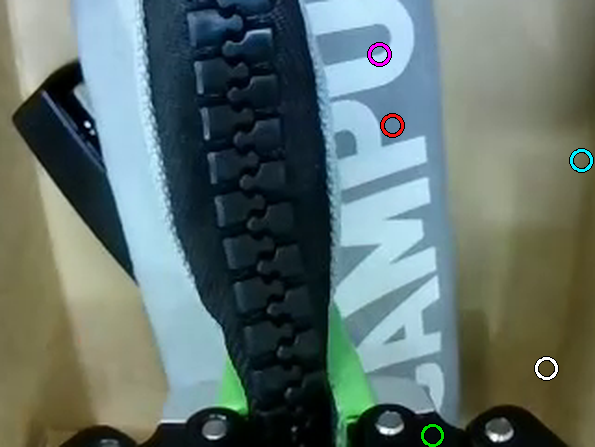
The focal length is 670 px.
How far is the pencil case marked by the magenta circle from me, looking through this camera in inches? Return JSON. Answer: {"answer_in": 5.0}
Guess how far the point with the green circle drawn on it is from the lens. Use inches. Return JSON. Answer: {"answer_in": 4.4}
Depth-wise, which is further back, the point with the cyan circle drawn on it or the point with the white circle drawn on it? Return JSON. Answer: {"answer": "point with the white circle drawn on it"}
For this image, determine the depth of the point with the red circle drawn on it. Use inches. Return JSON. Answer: {"answer_in": 5.3}
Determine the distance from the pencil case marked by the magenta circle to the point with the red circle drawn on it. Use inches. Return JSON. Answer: {"answer_in": 0.6}
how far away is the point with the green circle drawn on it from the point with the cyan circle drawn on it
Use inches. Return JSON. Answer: {"answer_in": 4.8}
